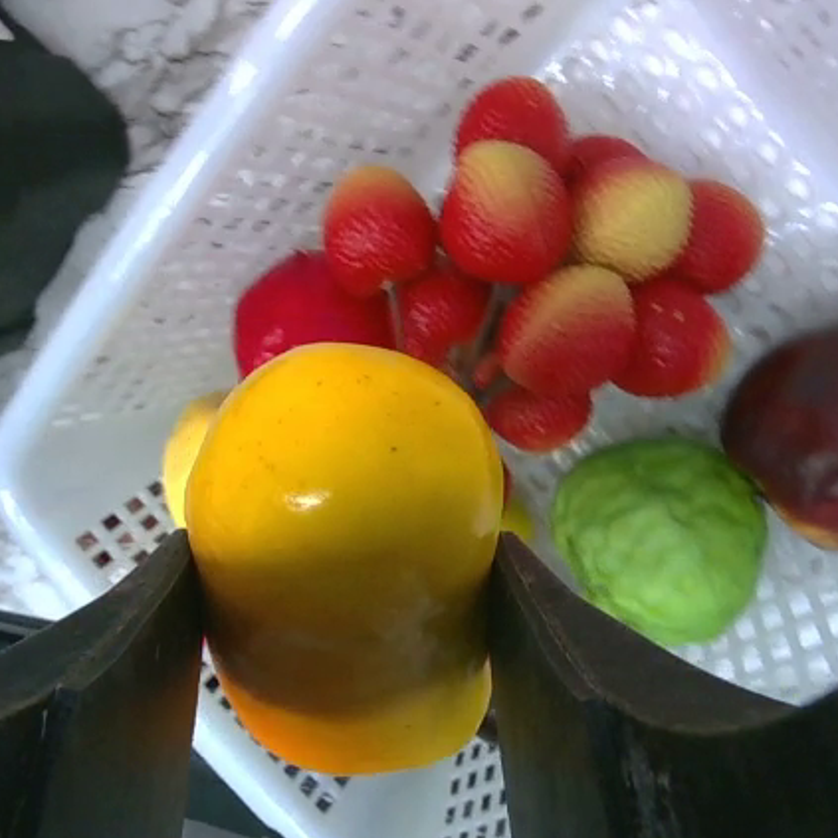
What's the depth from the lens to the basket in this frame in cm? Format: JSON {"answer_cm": 23.3}
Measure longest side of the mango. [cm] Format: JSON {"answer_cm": 7.9}
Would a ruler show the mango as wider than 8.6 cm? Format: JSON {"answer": false}
